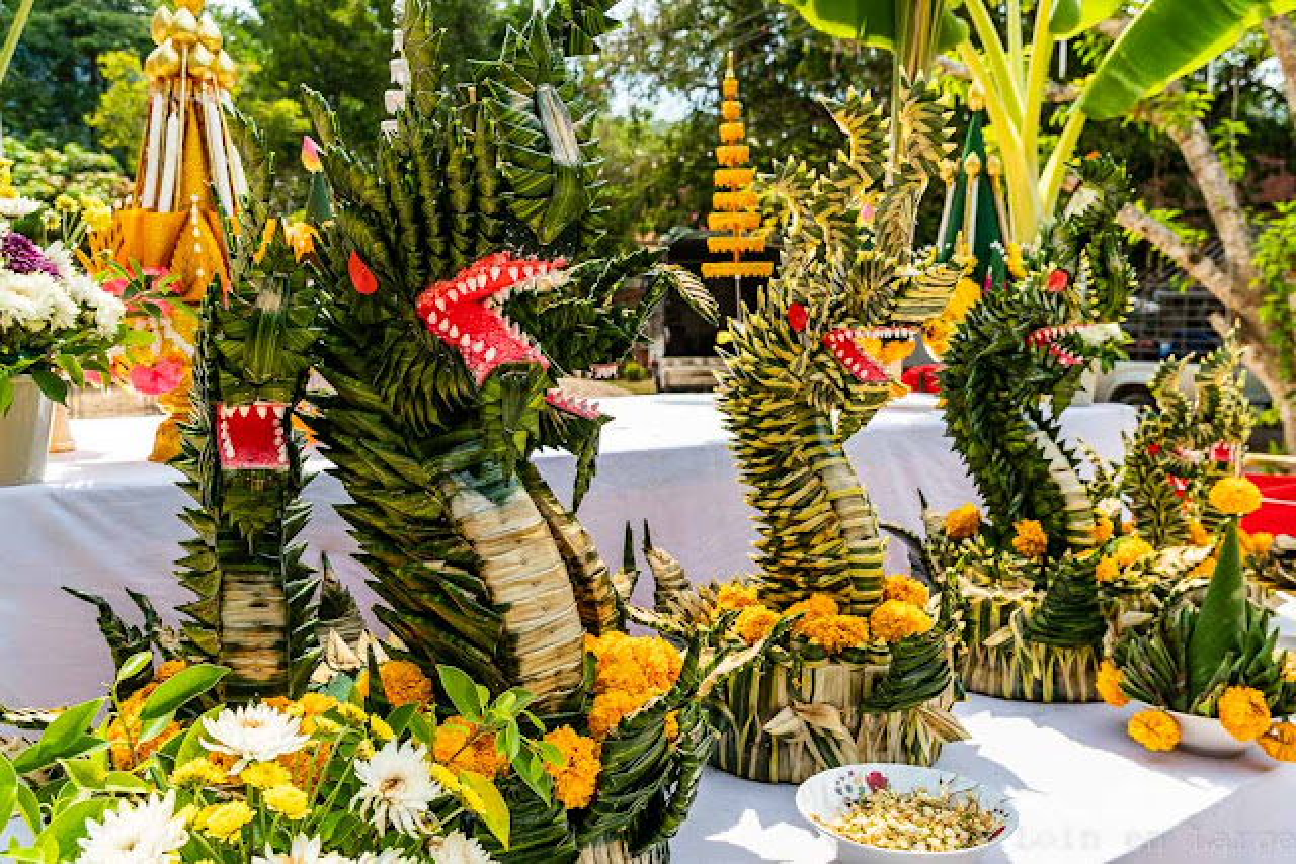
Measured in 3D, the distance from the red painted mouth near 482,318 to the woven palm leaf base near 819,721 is 51 cm.
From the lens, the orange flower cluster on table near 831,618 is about 135 cm away.
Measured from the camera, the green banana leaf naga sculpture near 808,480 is 138 cm away.
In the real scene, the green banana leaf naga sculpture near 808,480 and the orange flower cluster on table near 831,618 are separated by 13 cm, point to point.
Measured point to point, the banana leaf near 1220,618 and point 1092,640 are 16 cm apart.
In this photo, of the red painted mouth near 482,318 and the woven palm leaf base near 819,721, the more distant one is the woven palm leaf base.
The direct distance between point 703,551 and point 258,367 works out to 77 cm.
